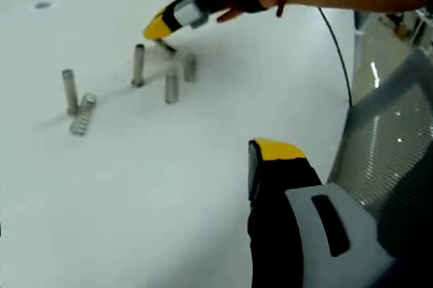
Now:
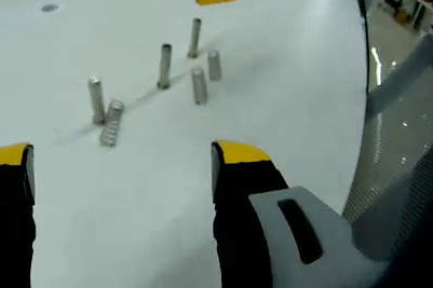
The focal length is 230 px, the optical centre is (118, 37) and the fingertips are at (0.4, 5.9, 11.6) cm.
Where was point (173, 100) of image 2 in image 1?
[144, 98]
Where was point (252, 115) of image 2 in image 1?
[221, 118]
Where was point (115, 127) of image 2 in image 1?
[86, 118]
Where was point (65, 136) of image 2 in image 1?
[39, 124]
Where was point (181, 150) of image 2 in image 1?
[147, 144]
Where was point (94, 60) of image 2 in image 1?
[76, 56]
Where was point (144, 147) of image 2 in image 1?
[114, 138]
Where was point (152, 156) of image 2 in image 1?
[118, 147]
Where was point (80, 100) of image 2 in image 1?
[57, 93]
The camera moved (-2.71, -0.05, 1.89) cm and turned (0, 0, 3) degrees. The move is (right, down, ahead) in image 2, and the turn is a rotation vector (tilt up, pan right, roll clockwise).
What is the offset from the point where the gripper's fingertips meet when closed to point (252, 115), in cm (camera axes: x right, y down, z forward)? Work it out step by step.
Same point in image 1: (221, 118)
Lens distortion: too large to triangulate
Depth by eye ≈ 21.5 cm
Right of the camera ≈ 15.0 cm
Down from the camera ≈ 8.8 cm
From the fingertips = (right, down, depth) - fingertips = (15.0, 8.8, 21.5) - (0.4, 5.9, 11.6) = (14.6, 2.9, 9.9) cm
Between the fingers? no
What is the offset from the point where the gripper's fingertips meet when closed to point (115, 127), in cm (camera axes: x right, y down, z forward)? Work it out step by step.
Same point in image 1: (86, 118)
Lens distortion: small
Without the rotation = (86, 118) rotated by (0, 0, -3) degrees = (90, 120)
Disparity in x = 90 - 115 = -25 px
Pixels from centre = 90 - 118 = -28 px
Depth = (focal length × move right - pixels from centre × move ahead) / disparity = (230 × (-2.71) - (-28) × 1.89) / (-25) = (-623.3 - (-52.92)) / (-25) = -570.38 / (-25) = 22.8 cm
Right of the camera ≈ -0.3 cm
Down from the camera ≈ 9.4 cm
From the fingertips = (right, down, depth) - fingertips = (-0.3, 9.4, 22.8) - (0.4, 5.9, 11.6) = (-0.7, 3.5, 11.2) cm
Between the fingers? no
